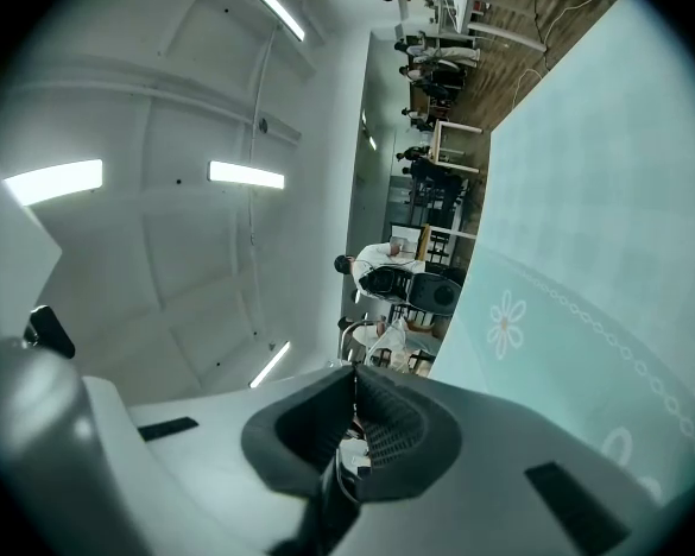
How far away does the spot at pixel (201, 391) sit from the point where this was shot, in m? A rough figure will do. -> 2.31 m
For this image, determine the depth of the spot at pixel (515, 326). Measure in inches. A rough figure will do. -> 11 in
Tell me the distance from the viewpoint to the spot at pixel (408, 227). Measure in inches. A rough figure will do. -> 82 in
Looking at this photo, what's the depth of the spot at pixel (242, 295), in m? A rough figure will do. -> 3.14 m
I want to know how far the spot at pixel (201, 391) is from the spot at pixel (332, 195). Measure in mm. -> 4308 mm
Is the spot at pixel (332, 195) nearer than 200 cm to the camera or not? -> no
